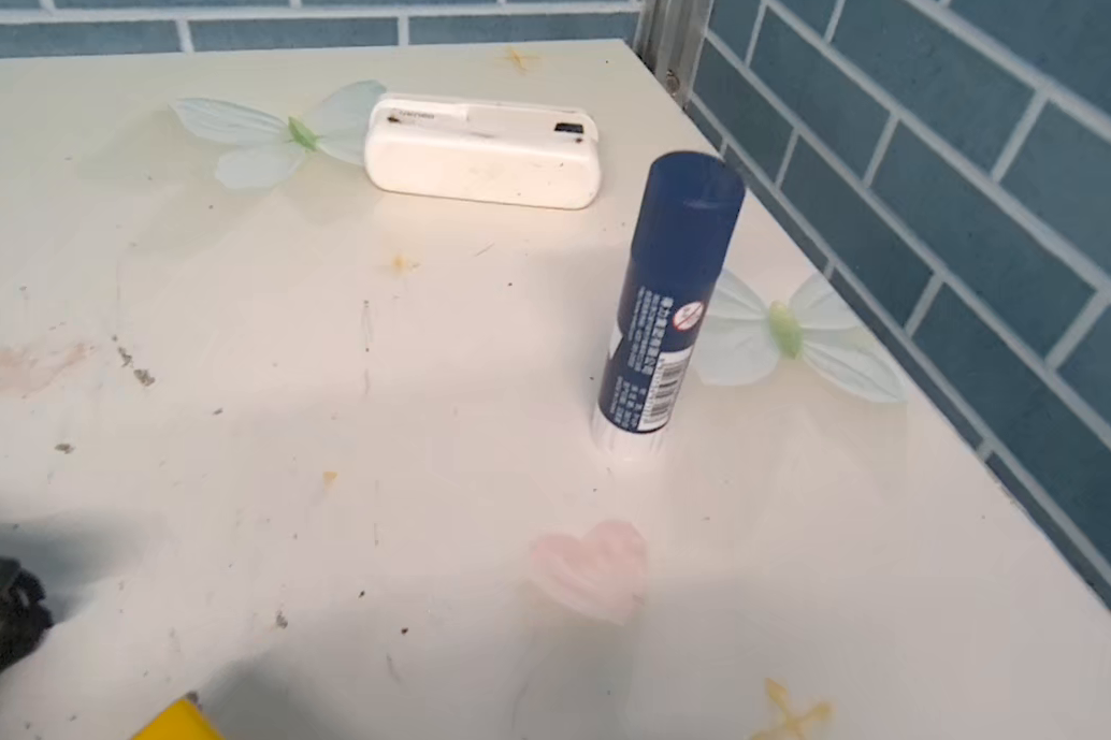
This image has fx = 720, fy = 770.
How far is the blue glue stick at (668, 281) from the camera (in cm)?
21.3
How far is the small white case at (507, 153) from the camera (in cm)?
31.7
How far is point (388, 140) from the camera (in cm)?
31.7
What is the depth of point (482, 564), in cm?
21.6
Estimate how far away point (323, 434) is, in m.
0.240
